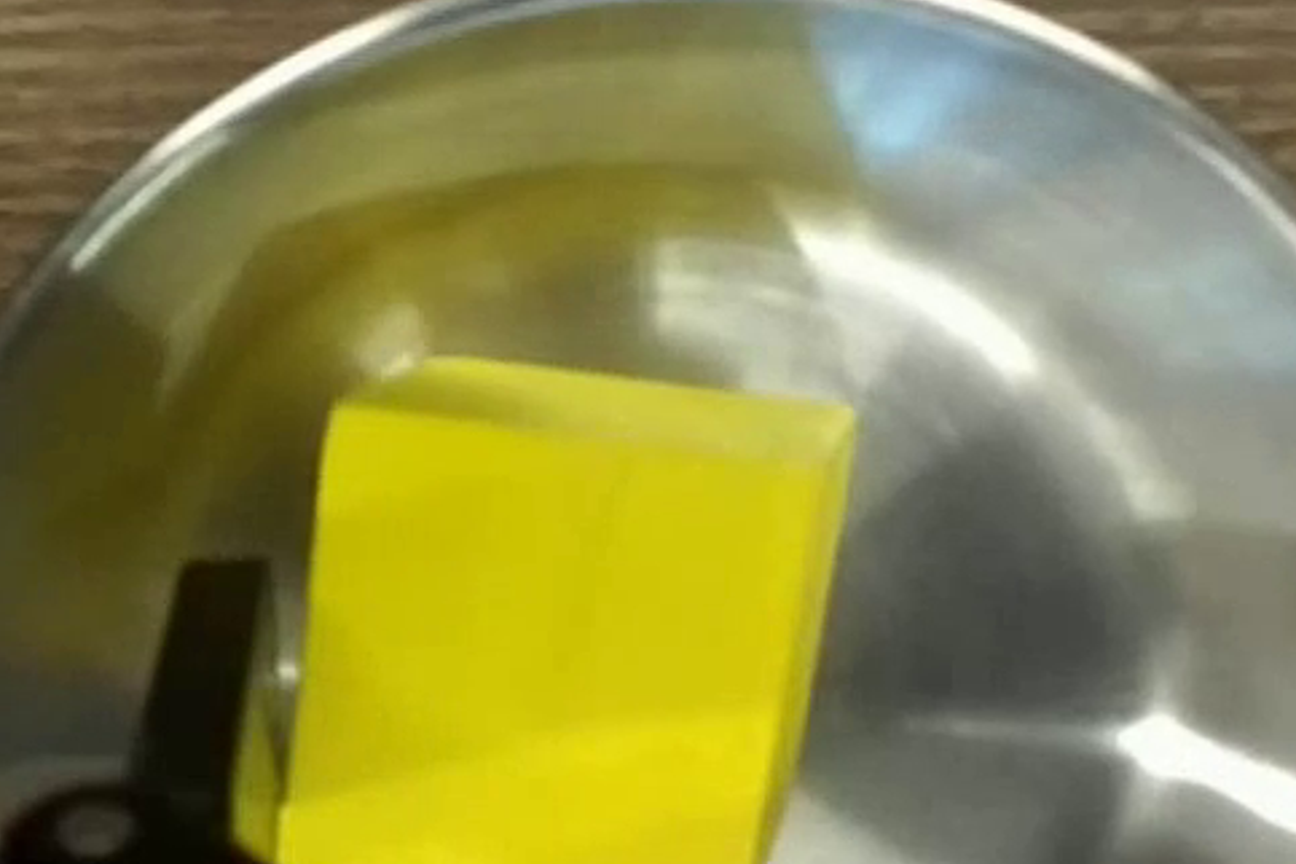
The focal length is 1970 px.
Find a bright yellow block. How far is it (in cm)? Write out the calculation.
Pixel: (580, 521)
Edges: (309, 611), (812, 675)
Size in the image = √((812 - 309)² + (675 - 611)²) = 507 px
Actual size ≈ 4.1 cm
Depth = focal length × actual size / size in the image = 1970 × 4.1 / 507 = 15.9 cm
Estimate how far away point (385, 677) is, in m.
0.156
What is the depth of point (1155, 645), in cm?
18.5
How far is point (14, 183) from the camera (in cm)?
17.7
